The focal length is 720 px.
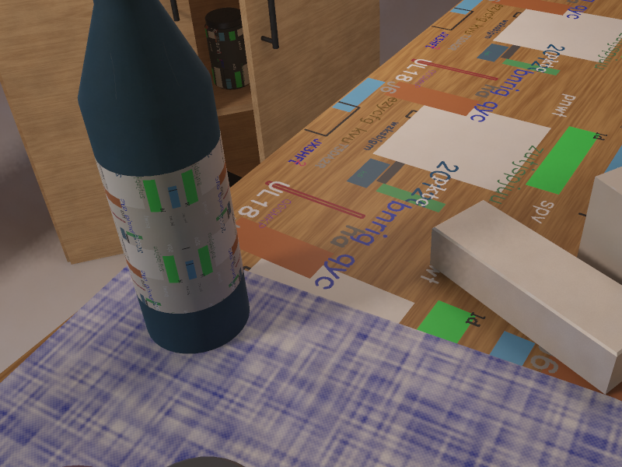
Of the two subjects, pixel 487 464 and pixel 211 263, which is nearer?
pixel 487 464

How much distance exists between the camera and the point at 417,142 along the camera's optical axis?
689 mm

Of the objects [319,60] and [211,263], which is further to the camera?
[319,60]

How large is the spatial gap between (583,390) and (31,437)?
13.79 inches

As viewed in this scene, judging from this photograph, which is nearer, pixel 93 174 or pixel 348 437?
pixel 348 437

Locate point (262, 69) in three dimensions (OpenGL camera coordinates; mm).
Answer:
(-84, 284, -1249)

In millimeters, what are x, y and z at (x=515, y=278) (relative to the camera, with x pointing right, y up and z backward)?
(137, -30, -482)

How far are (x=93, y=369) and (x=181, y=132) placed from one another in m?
0.195

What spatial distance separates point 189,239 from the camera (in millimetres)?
438

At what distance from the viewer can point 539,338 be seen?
48.0 cm

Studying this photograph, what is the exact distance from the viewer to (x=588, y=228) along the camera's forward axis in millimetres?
510

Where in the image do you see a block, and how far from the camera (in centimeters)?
(536, 289), 47.3 centimeters

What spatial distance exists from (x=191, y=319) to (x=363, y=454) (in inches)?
5.60

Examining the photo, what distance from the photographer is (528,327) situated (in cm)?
48.5

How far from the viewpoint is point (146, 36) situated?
1.225 ft

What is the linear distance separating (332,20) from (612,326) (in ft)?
3.356

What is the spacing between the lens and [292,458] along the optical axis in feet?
1.413

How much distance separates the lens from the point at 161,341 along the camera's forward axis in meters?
0.502
